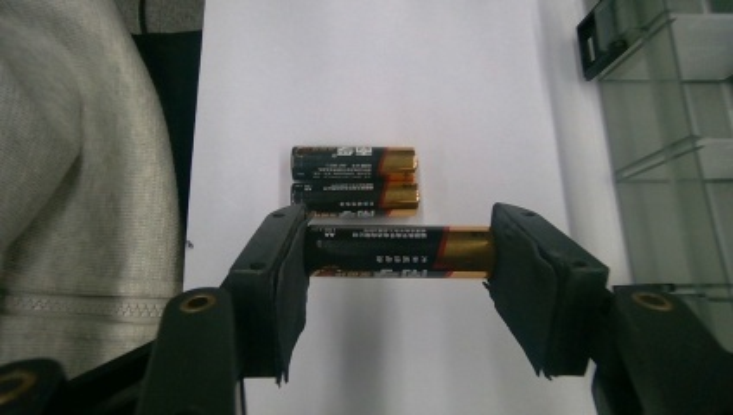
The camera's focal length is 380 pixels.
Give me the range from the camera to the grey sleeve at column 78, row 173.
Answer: ~194 mm
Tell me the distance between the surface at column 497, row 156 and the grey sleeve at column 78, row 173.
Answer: ~209 mm
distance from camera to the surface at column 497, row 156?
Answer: ~163 mm
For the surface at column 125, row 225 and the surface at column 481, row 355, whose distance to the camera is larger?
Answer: the surface at column 125, row 225
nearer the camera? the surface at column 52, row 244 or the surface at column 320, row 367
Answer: the surface at column 320, row 367
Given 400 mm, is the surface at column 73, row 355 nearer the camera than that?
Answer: yes
